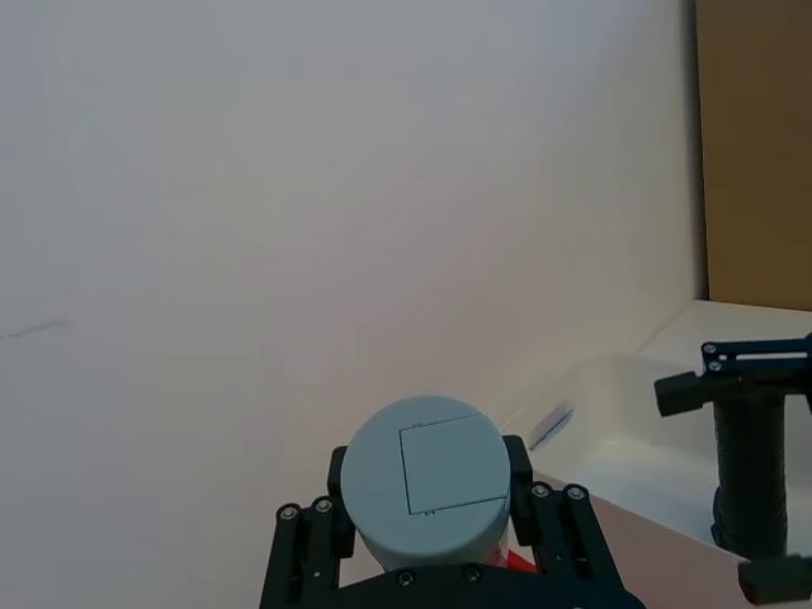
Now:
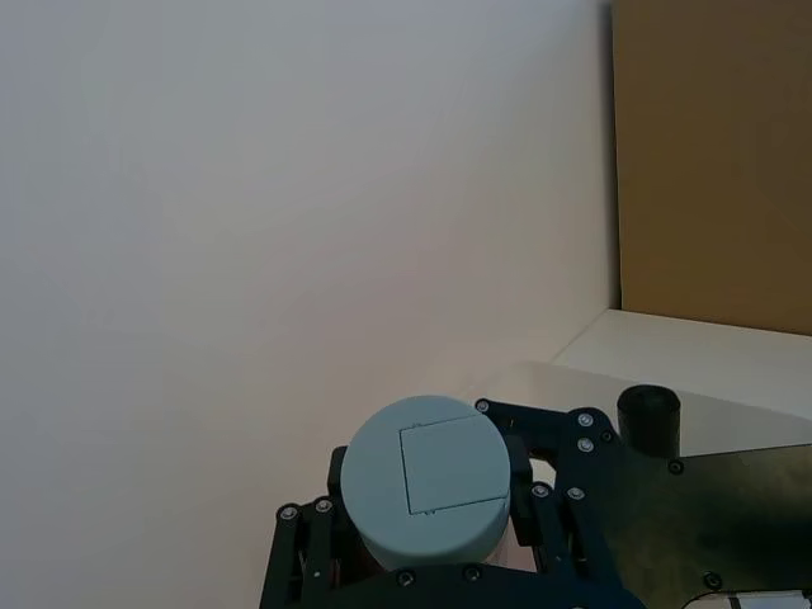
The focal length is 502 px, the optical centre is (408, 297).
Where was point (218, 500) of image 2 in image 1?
[314, 485]
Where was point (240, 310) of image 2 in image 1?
[330, 306]
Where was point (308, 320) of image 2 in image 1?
[393, 315]
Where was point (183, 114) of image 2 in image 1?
[277, 125]
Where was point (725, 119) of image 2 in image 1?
out of view
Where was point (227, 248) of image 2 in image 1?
[318, 247]
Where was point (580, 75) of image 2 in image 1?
[659, 57]
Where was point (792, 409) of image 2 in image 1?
out of view
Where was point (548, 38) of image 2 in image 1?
[624, 22]
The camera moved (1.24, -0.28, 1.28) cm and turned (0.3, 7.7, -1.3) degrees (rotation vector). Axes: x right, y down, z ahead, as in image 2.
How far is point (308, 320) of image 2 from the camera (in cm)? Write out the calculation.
Same point in image 1: (393, 315)
Lens distortion: small
Corrected for the turn = (393, 315) rotated by (-0.3, -7.7, 1.3) degrees = (324, 317)
Parallax in x = 324 - 308 = 16 px
Pixels from centre = 324 - 408 = -84 px
Depth = (focal length * move right - pixels from centre * move ahead) / parallax = (502 * 1.24 - (-84) * 1.28) / 16 = (622.48 - (-107.52)) / 16 = 730 / 16 = 45.6 cm
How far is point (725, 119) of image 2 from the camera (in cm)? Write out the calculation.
Same point in image 1: out of view, so can't triangulate
Depth ~ 68.1 cm
